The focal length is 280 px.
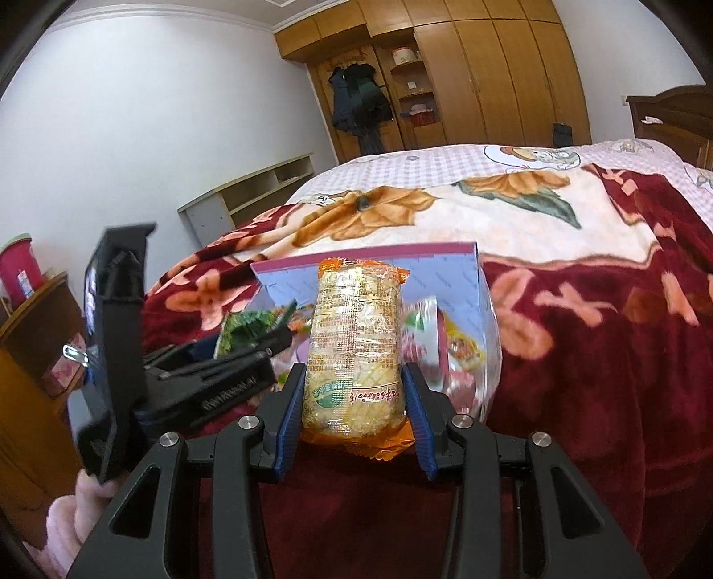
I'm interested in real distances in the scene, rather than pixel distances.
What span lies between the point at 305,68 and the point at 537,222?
143.72 inches

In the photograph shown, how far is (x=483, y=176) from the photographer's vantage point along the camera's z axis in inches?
25.79

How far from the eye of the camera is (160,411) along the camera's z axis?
0.09 metres

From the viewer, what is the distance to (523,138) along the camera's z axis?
1969mm

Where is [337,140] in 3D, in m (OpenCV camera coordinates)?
(-0.249, -2.064, 3.133)

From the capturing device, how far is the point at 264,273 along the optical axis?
13.26 inches

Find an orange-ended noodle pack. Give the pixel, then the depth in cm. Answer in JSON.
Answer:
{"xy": [352, 352], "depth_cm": 10.9}

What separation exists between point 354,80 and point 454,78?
3.904ft

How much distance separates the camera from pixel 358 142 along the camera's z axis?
307.9 cm

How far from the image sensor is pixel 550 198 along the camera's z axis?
45.7 centimetres

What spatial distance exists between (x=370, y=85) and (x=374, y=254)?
323.7 cm

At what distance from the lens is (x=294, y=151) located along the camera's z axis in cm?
245.0

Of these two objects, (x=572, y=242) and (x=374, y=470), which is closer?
(x=374, y=470)

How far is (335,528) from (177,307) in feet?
1.40

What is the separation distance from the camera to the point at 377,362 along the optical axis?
0.11m

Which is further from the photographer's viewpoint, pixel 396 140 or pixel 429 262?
pixel 396 140

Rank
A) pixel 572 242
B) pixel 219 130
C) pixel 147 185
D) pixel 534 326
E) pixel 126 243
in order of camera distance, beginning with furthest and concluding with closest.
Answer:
pixel 219 130
pixel 147 185
pixel 572 242
pixel 534 326
pixel 126 243

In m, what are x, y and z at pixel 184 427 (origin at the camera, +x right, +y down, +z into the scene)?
(-0.079, 0.059, 0.099)
